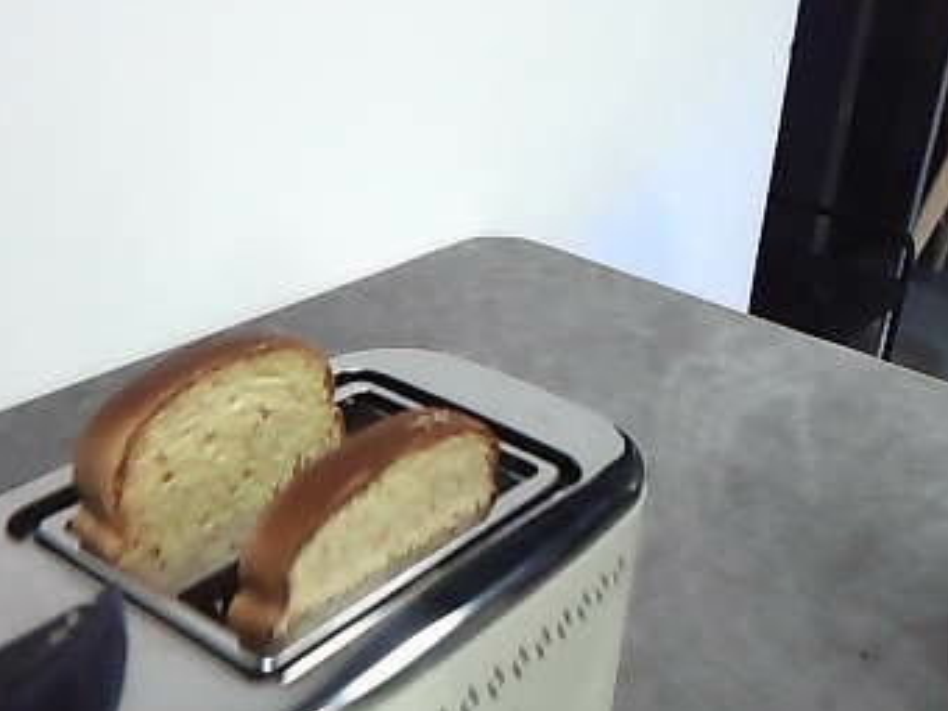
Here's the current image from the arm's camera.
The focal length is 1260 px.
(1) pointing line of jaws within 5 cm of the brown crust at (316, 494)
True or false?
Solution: false
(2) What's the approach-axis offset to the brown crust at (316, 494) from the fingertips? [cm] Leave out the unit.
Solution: 21.2
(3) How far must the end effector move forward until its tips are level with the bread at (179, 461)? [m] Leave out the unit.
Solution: 0.264
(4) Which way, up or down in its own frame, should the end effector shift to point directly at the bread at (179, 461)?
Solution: down
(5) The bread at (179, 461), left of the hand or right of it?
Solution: left
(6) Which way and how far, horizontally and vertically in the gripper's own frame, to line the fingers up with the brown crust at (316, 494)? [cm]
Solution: 6.5 left / 8.8 down
